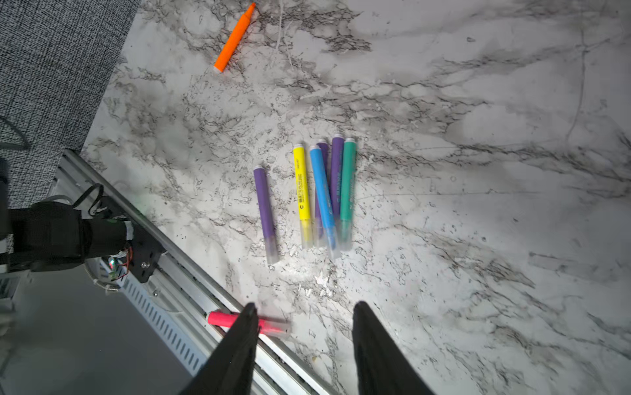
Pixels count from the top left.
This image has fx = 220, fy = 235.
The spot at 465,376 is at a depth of 22.7cm.
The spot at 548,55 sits 22.9cm from the camera.
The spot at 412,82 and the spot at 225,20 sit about 34.3cm from each other.
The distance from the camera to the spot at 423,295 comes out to 24.7cm.
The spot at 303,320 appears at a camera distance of 29.1cm.
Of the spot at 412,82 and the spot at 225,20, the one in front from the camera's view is the spot at 412,82.
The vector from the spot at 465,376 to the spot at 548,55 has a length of 32.1cm.
